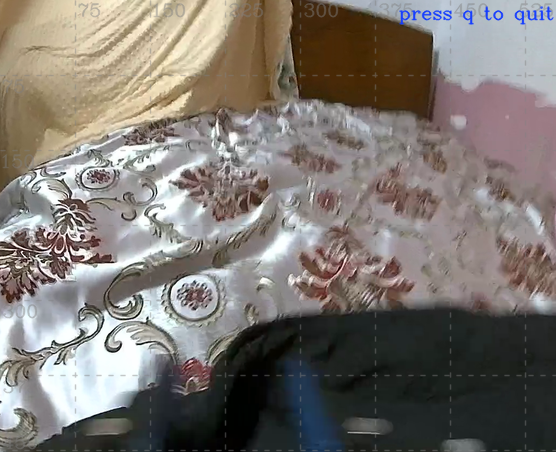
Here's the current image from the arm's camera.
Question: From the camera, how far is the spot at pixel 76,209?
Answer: 35.5 centimetres

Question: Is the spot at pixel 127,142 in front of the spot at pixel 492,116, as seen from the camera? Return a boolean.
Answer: True

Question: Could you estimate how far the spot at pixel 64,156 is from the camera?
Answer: 53.0 centimetres

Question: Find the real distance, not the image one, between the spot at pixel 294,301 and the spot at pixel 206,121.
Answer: 65.5 centimetres

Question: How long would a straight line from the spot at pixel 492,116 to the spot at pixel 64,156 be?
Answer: 144.6 centimetres

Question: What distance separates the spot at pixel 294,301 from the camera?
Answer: 34.7 centimetres

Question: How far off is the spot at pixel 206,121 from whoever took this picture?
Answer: 85.1 centimetres

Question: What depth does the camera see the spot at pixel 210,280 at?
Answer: 33.9 centimetres

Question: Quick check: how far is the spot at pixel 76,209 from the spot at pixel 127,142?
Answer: 30.7 centimetres

